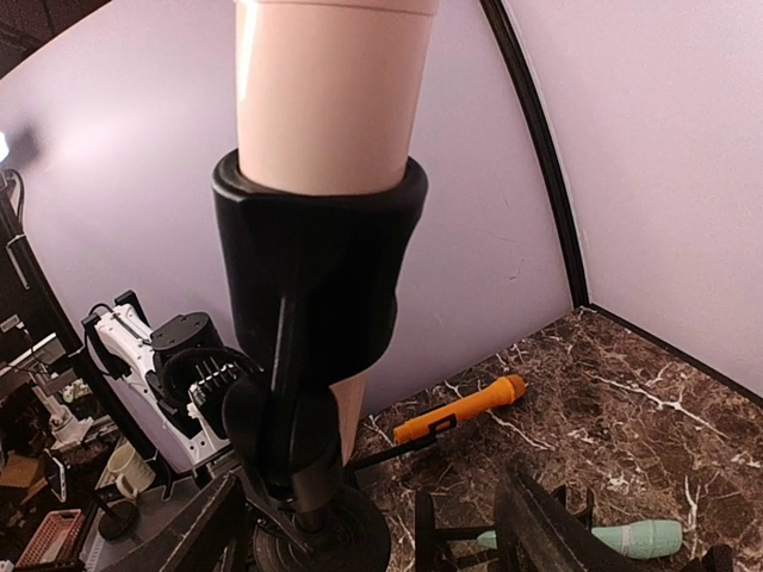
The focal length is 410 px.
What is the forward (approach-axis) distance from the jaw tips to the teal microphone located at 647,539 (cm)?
The gripper's remaining advance to be level with the teal microphone located at 647,539 is 9.7 cm.

